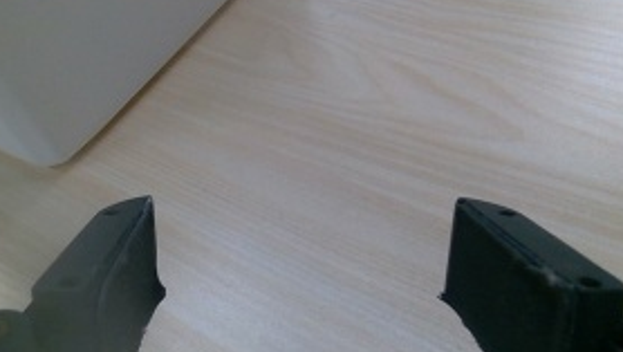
| sensor-to-spot at 7,1 distance (cm) | 15.4 |
| nearest to cam (the spot at 350,158|the spot at 352,346) | spot at 352,346 |
| the spot at 157,43 distance to camera (cm) | 22.7 |
| the spot at 312,153 depth from viewpoint (cm) | 20.7 |
| the spot at 375,198 range from camera (cm) | 19.3 |
| the spot at 294,297 / the spot at 375,198 distance (cm) | 5.1 |
| viewer distance to the spot at 294,297 (cm) | 17.0 |
